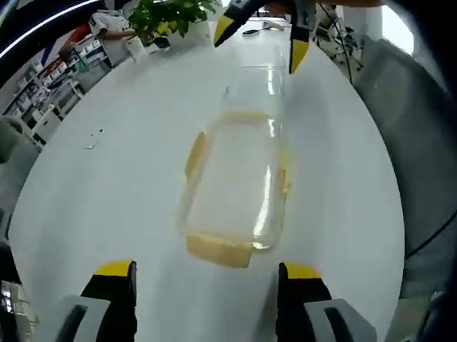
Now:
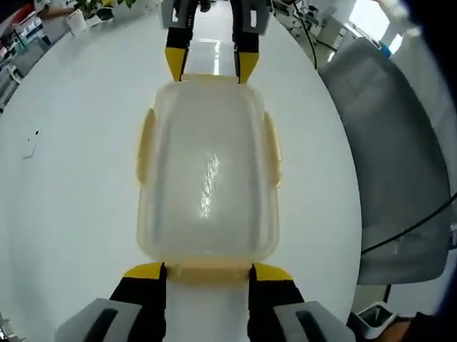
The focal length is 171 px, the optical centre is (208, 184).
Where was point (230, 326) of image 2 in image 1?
[247, 322]
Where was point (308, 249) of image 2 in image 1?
[345, 242]
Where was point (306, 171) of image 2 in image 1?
[342, 165]
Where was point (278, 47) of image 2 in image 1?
[315, 66]
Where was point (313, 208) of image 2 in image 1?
[350, 201]
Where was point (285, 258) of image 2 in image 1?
[320, 249]
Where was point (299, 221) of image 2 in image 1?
[335, 212]
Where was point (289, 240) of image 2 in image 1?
[325, 230]
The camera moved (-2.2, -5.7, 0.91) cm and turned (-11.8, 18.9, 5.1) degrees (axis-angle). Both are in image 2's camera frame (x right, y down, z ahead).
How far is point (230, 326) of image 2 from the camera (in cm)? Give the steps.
Same point in image 1: (247, 322)
Lens distortion: too large to triangulate
Depth by eye ≈ 13.8 cm
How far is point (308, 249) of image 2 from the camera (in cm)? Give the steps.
Same point in image 1: (345, 242)
Lens distortion: too large to triangulate
Depth by eye ≈ 16.4 cm
